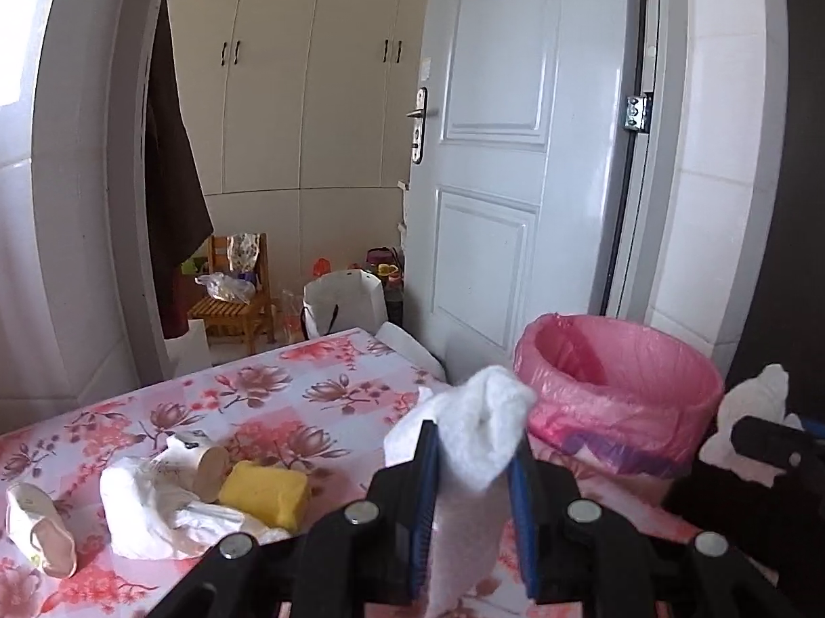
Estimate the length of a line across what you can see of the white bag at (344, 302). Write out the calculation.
Actual size ≈ 32.7 cm
Opposite edges: (302, 306), (384, 300)
Apparent size = sqrt((384 - 302)^2 + (306 - 300)^2) = 82 px
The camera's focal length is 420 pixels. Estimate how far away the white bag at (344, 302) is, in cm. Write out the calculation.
Distance from the camera = focal length * actual size / apparent size = 420 * 32.7 / 82 = 167.5 cm
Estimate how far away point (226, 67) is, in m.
1.494
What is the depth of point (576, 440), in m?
0.388
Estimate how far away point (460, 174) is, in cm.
127.9
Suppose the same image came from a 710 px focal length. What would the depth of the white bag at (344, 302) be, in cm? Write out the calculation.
Distance from the camera = focal length * actual size / apparent size = 710 * 32.7 / 82 = 283.1 cm
